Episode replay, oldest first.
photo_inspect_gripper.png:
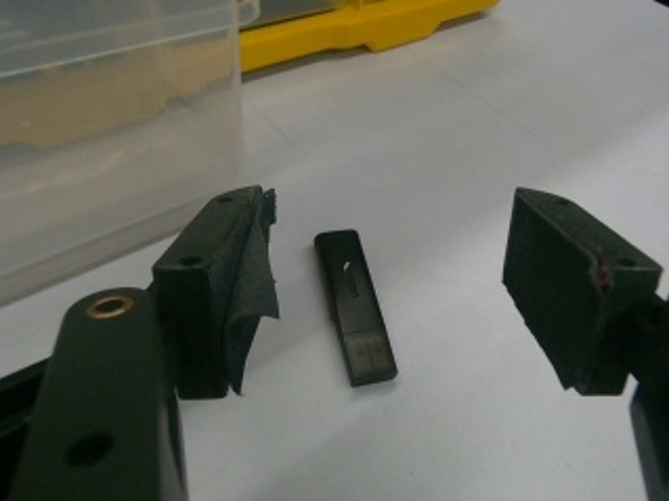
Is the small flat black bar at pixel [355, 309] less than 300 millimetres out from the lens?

yes

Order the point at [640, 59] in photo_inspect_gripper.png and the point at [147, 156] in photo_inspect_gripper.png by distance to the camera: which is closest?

the point at [147, 156] in photo_inspect_gripper.png

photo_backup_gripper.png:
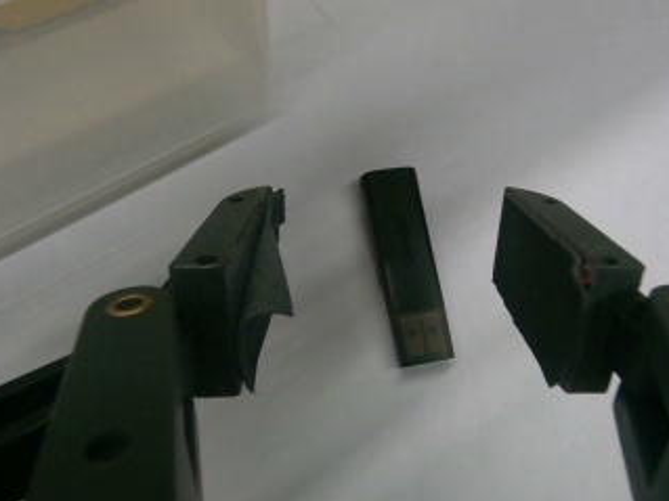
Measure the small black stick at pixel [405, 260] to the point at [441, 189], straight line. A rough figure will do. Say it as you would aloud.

thirty-three millimetres

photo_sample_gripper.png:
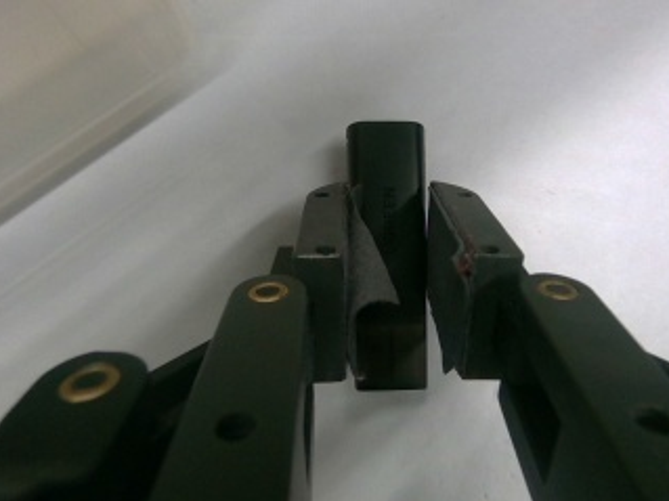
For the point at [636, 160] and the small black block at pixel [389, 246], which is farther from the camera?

the point at [636, 160]

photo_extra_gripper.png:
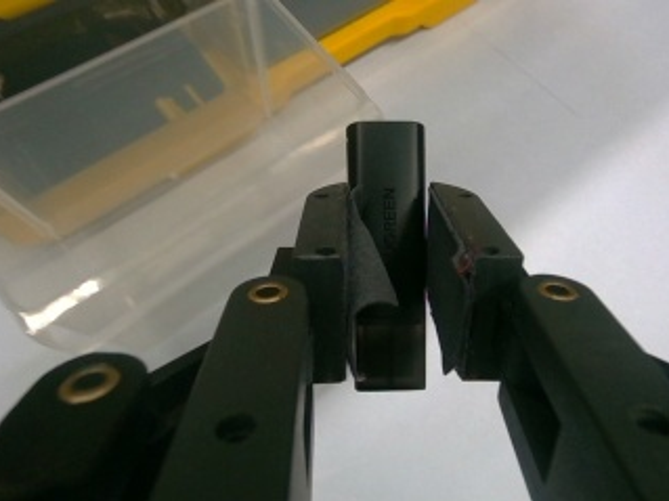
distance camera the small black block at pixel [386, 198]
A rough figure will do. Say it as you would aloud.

ninety-seven millimetres

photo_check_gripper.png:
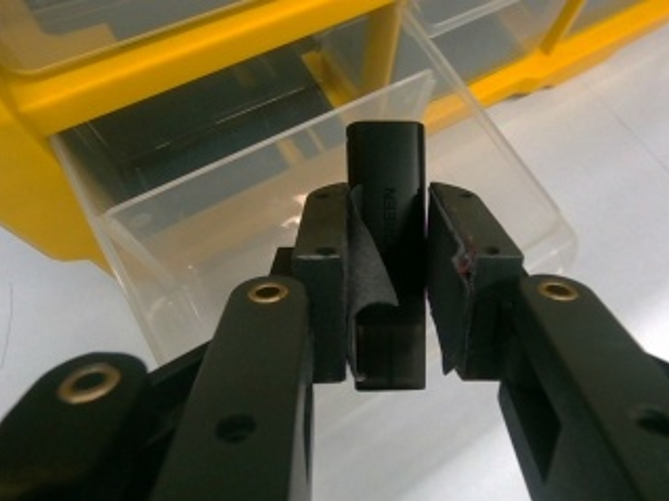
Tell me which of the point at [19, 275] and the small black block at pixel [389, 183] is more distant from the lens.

the point at [19, 275]

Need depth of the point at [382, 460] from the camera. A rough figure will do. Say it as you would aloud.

two hundred millimetres

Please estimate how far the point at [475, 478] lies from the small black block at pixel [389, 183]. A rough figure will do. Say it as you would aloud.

one hundred sixty-three millimetres

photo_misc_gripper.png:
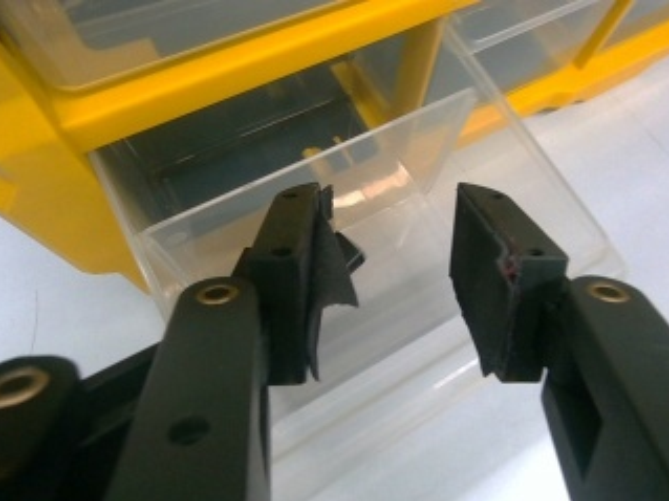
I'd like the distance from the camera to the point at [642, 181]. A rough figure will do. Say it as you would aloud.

two hundred fifty-five millimetres

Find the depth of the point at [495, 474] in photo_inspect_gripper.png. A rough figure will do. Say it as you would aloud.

one hundred thirty-eight millimetres

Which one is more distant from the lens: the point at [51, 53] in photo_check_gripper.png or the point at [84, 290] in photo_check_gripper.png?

the point at [84, 290] in photo_check_gripper.png

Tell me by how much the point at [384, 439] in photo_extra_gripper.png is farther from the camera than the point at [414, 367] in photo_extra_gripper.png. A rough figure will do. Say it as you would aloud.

one hundred seven millimetres

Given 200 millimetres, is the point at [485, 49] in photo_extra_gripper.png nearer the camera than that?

no

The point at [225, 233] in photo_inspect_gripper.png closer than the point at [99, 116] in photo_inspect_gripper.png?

yes

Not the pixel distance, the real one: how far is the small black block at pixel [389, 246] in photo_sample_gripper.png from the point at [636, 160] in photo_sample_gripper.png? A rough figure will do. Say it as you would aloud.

eighty millimetres

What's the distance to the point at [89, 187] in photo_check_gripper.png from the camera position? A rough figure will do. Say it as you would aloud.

one hundred thirty-four millimetres

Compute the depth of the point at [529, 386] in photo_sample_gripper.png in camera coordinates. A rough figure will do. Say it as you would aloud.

seventy-four millimetres

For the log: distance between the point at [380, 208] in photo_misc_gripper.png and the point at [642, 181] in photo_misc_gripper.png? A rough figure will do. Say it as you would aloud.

one hundred fifty-nine millimetres

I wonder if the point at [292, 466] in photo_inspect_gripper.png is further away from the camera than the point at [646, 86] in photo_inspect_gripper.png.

no

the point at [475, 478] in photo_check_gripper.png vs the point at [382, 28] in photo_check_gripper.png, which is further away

the point at [475, 478] in photo_check_gripper.png

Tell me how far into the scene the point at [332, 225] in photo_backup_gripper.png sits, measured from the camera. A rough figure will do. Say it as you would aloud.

one hundred forty-seven millimetres

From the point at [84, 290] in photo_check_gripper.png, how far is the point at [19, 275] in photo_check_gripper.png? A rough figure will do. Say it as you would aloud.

thirty-one millimetres

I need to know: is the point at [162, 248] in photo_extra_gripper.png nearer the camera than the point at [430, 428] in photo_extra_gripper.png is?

no

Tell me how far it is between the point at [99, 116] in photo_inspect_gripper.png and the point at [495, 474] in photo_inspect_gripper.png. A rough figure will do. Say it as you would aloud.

one hundred fifty-six millimetres

